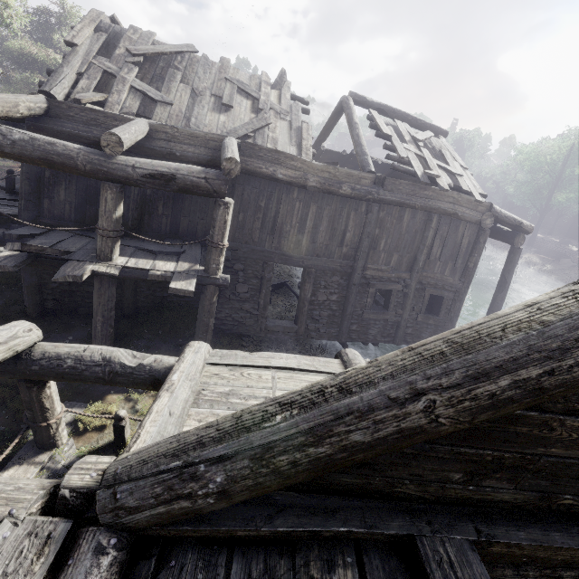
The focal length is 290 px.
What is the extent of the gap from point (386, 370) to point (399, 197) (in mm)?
9371

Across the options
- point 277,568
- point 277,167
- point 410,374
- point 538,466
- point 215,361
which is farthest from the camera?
point 277,167

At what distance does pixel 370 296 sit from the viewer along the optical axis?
10766mm

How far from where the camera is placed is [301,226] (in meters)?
9.34

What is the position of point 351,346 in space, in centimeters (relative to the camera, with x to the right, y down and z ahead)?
(275, 251, 1283)

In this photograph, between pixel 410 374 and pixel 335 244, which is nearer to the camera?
pixel 410 374

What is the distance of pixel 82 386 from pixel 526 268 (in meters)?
35.7

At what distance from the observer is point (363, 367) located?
5.26 ft

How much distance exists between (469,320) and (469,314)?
3.40 ft

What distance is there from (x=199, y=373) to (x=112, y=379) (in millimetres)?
1523

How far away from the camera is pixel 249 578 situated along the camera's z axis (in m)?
1.73

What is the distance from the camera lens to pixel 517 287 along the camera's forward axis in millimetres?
24828

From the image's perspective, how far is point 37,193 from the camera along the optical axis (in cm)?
746

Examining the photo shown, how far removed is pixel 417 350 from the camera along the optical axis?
152cm

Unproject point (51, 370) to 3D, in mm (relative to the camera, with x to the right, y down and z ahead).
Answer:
(-3223, 1095, 3914)

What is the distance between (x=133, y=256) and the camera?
22.7ft

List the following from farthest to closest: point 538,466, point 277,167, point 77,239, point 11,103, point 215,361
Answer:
1. point 277,167
2. point 77,239
3. point 11,103
4. point 215,361
5. point 538,466

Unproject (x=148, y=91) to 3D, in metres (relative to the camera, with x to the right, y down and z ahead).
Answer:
(-4.17, -5.86, 8.59)

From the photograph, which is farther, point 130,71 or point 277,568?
point 130,71

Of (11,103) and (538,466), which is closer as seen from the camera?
(538,466)

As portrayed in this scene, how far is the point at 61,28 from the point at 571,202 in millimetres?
47153

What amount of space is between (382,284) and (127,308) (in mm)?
8651

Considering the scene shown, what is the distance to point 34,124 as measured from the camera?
6.93 metres
